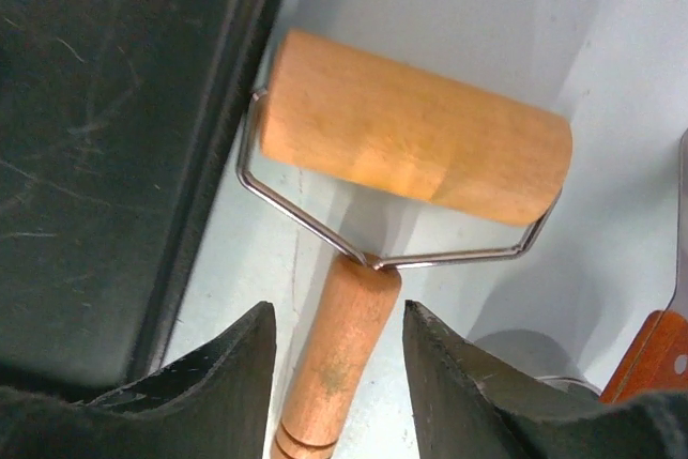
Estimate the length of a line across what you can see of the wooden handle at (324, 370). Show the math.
Physical span ~ 2.5 cm
Endpoints: (301, 363), (358, 382)
Span in the image = sqrt((358 - 301)**2 + (382 - 363)**2) = 60 px
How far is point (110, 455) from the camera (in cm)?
4.9
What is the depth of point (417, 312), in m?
0.133
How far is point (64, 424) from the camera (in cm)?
4.1
